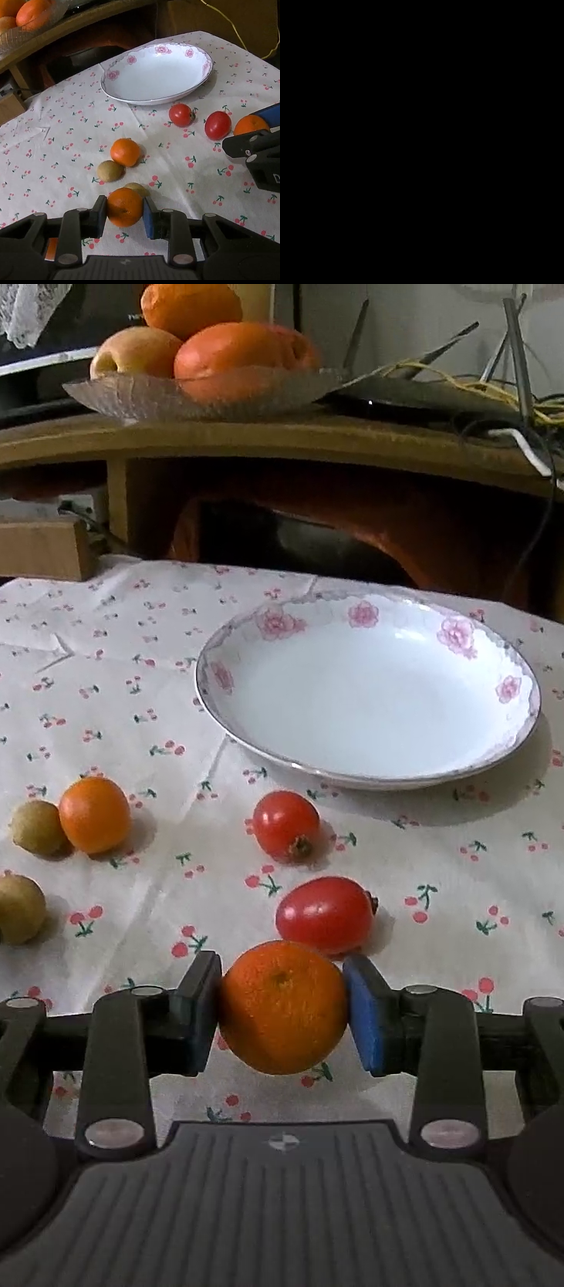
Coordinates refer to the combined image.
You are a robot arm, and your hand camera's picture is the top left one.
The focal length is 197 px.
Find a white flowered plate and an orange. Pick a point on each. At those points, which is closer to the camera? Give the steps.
White flowered plate: at (157, 73), depth ≈ 31.8 cm
Orange: at (124, 207), depth ≈ 13.9 cm
Compare the depths: 13.9 < 31.8
Closer: orange
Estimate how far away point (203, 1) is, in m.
0.347
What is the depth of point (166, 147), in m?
0.227
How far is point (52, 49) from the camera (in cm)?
45.8
